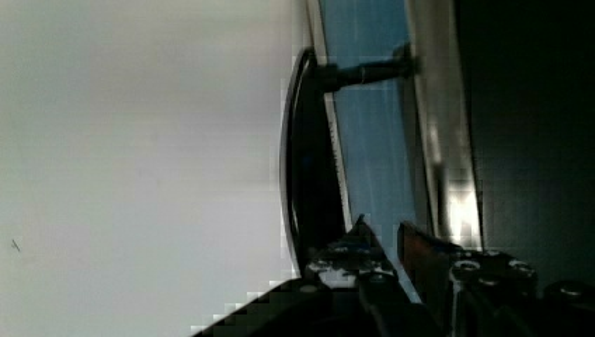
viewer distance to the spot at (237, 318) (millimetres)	93
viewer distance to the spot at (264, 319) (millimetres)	91
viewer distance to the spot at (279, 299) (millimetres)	100
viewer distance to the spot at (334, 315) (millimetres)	106
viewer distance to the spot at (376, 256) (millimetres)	134
